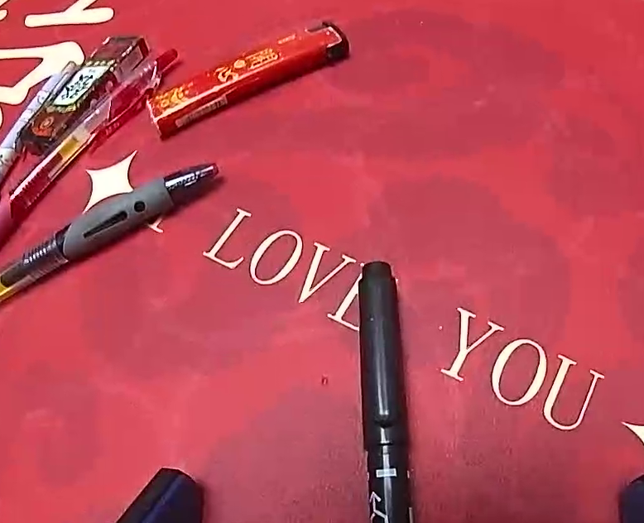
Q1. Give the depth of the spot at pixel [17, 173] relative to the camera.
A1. It's about 190mm away.

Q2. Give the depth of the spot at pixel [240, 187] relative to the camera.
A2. It's about 161mm away.

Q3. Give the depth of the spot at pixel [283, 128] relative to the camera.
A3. It's about 172mm away.

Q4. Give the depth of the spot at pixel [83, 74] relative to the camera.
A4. It's about 199mm away.

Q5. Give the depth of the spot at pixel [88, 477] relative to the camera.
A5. It's about 119mm away.

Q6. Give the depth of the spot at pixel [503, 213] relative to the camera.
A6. It's about 142mm away.

